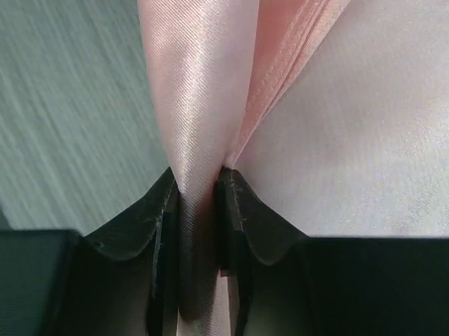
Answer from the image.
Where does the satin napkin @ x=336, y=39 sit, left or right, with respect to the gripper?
right
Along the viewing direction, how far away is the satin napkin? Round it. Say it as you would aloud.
five inches
